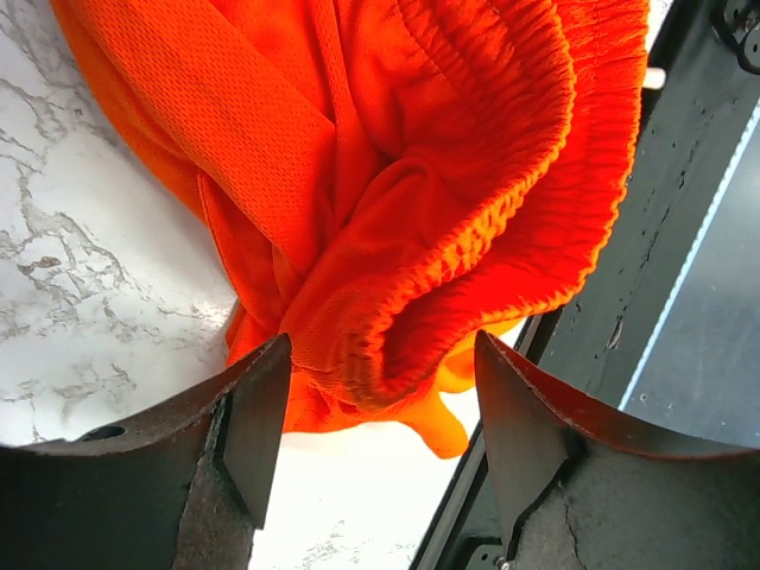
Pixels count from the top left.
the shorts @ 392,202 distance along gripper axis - 6.6 centimetres
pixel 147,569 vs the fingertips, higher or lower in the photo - lower
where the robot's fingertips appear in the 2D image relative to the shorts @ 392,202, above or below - below
